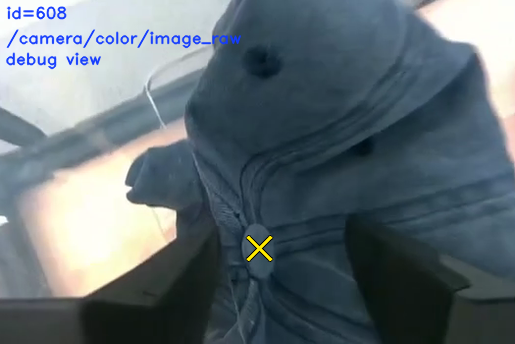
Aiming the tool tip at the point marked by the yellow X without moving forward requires 0.007m to the left and 0.005m down.
